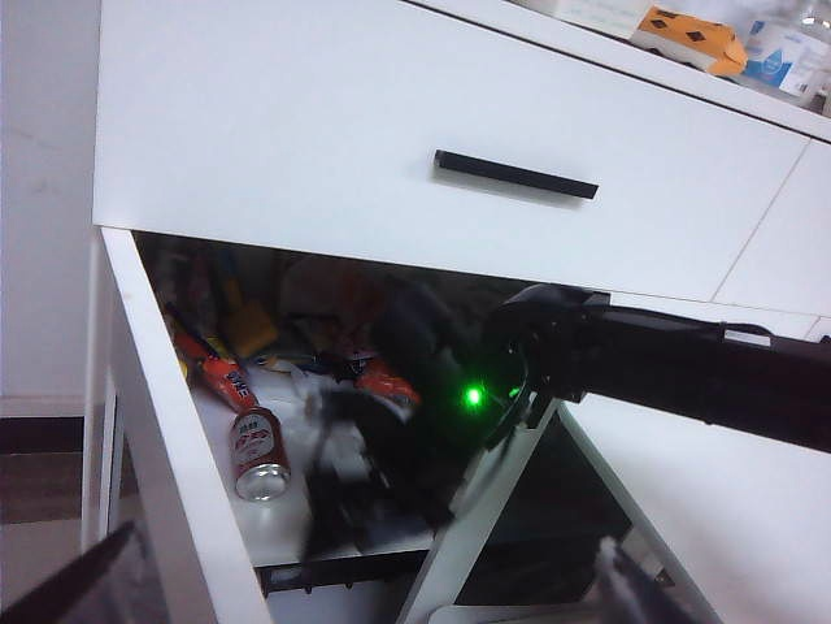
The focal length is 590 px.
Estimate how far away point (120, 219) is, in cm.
40.2
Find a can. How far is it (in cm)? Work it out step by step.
Position in the image: (257, 451)
Edges: (254, 407), (265, 499)
Span in the image = √((265 − 254)² + (499 − 407)²) = 93 px
True span ≈ 12.1 cm
Depth = focal length × true span ÷ span in the image = 590 × 12.1 ÷ 93 = 76.8 cm
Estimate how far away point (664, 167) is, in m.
0.521
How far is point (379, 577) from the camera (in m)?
1.174
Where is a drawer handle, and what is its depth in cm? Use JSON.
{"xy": [451, 161], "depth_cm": 43.9}
